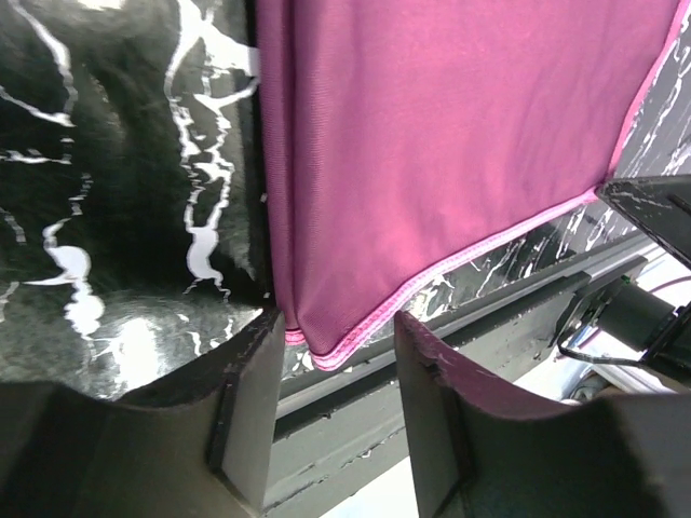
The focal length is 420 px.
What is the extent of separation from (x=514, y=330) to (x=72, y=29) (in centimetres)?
35.7

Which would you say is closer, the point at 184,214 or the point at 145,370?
the point at 184,214

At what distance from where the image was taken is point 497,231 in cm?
22.0

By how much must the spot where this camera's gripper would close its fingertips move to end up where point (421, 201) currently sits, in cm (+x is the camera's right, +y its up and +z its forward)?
(3.1, 4.4, 1.7)

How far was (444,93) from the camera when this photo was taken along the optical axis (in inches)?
5.68

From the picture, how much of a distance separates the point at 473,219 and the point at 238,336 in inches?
5.17

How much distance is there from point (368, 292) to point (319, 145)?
7.0 centimetres

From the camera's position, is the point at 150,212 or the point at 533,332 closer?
the point at 150,212

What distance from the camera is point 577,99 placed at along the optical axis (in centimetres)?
20.6

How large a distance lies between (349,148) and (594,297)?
0.417 metres

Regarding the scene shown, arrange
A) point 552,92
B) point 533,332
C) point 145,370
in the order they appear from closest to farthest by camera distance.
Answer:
point 145,370 → point 552,92 → point 533,332

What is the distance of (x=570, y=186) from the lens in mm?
250

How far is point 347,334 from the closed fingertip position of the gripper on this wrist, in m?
0.020

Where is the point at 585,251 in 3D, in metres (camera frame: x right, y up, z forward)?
(0.215, 0.010, 0.377)

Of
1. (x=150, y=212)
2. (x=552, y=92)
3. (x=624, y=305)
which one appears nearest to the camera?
(x=150, y=212)

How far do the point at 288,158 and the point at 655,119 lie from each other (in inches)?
12.18

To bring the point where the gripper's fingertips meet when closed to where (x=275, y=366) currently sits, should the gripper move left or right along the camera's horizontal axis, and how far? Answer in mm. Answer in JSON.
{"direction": "left", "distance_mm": 19}

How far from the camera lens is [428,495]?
0.089 meters

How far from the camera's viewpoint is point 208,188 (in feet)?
0.374

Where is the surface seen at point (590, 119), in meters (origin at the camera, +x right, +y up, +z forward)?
(0.131, 0.077, 0.224)

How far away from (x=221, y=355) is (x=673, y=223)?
27.0 centimetres

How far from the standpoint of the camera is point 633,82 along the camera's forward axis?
236 mm

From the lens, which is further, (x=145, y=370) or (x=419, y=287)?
(x=419, y=287)

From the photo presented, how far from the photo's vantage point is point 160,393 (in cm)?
7.1

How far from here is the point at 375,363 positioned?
24.9cm

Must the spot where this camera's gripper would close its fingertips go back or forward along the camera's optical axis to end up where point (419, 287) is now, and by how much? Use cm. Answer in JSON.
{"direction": "forward", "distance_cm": 4.1}

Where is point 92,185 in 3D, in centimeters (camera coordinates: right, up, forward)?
(-5.8, 1.8, 9.5)
